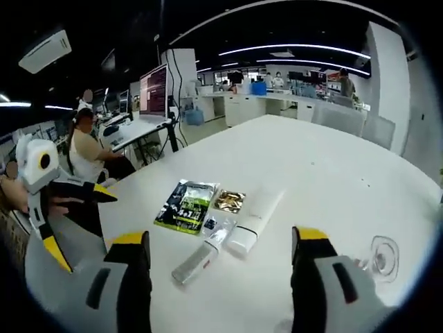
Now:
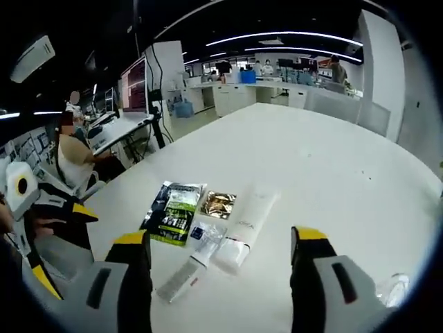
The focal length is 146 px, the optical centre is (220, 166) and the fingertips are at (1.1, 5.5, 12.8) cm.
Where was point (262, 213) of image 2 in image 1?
[270, 208]
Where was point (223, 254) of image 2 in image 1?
[233, 242]
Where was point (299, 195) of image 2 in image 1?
[303, 197]
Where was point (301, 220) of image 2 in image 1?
[304, 219]
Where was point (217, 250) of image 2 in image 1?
[227, 237]
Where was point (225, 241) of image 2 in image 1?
[236, 231]
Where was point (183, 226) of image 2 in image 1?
[198, 218]
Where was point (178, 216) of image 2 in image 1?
[193, 209]
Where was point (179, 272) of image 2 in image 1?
[193, 256]
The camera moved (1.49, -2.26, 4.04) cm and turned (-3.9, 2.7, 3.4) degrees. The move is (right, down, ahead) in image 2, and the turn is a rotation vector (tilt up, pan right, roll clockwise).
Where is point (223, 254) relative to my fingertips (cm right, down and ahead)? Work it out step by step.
In image 1: (233, 242)
Lens distortion: too large to triangulate
Estimated depth ≈ 18.1 cm
Right of the camera ≈ 0.4 cm
Down from the camera ≈ 12.7 cm
Offset = (right, down, depth) - fingertips = (0.4, 12.7, 18.1) - (1.1, 5.5, 12.8) = (-0.7, 7.2, 5.3) cm
If I closed now, would that point be between the fingertips? no
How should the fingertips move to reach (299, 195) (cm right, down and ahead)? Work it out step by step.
In image 1: (303, 197)
Lens distortion: too large to triangulate
Estimated depth ≈ 27.5 cm
Right of the camera ≈ 16.9 cm
Down from the camera ≈ 6.4 cm
Offset = (right, down, depth) - fingertips = (16.9, 6.4, 27.5) - (1.1, 5.5, 12.8) = (15.8, 0.9, 14.7) cm
If I closed now, would that point be between the fingertips? no
